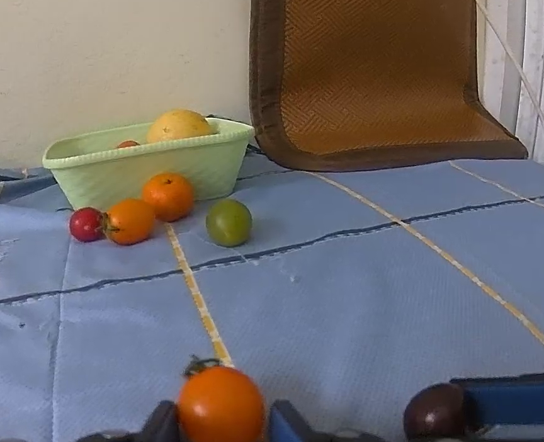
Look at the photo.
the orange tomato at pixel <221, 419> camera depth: 127 mm
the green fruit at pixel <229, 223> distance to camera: 277 mm
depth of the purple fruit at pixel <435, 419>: 137 mm
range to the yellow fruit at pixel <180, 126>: 425 mm
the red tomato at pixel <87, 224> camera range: 291 mm
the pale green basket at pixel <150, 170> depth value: 334 mm
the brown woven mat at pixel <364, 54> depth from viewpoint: 543 mm
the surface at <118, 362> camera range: 184 mm
